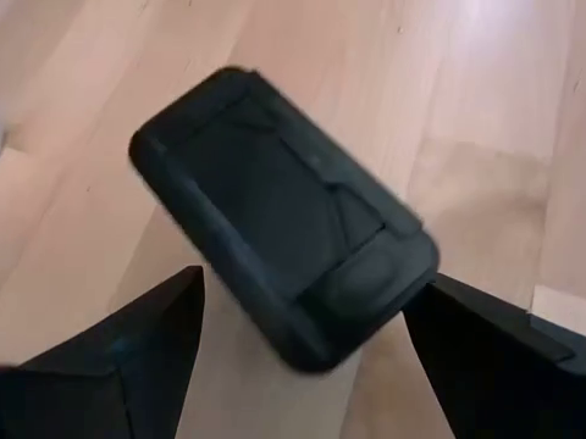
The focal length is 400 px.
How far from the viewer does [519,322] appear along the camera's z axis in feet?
0.246

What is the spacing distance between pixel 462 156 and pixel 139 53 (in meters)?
0.159

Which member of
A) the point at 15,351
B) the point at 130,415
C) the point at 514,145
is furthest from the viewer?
the point at 514,145

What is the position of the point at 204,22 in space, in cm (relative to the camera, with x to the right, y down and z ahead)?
(-4.5, -10.0, 19.8)

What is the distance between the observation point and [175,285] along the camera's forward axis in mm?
90

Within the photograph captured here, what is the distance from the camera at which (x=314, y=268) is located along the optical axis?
67 millimetres

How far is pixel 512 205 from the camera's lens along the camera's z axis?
15.6 centimetres

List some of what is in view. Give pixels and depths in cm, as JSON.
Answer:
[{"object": "black box", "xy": [285, 264], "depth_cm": 6.8}]

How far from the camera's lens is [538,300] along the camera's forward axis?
0.468 ft

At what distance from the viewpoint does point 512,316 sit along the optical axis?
0.256ft

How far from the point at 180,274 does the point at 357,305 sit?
52mm

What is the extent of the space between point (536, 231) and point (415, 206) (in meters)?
0.043

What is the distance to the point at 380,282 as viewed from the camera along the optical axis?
0.066 meters

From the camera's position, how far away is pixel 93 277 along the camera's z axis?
0.152 meters

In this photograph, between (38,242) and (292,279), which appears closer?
(292,279)

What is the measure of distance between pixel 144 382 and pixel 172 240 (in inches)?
3.70

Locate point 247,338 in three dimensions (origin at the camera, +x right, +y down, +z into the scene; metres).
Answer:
(-0.017, 0.043, 0.141)

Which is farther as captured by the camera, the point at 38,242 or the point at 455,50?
the point at 455,50
